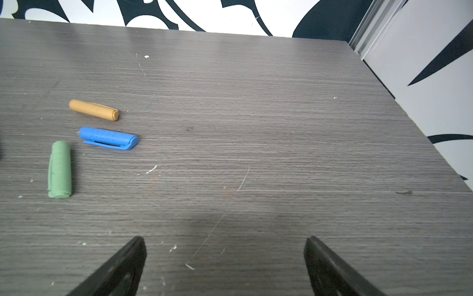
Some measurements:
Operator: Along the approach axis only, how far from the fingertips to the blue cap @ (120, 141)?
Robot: Roughly 9.8 centimeters ahead of the tips.
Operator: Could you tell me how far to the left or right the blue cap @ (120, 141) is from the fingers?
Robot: Best guess: 10.8 centimeters left.
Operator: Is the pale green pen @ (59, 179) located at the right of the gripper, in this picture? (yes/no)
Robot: No.
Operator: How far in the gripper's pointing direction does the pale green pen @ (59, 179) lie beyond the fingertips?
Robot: Approximately 6.0 centimeters.
